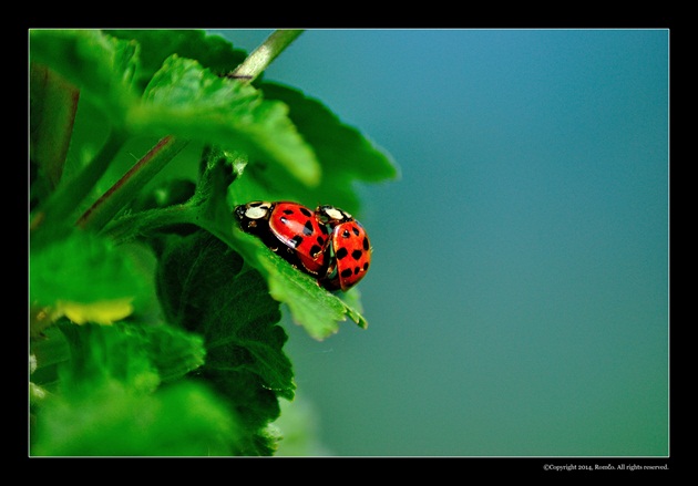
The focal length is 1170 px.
Can you estimate how long the ladybug pair seen at column 311, row 239 is? Reply in plain English. Answer: The true length of the ladybug pair seen at column 311, row 239, not its pixel size, is 1.0 centimeters.
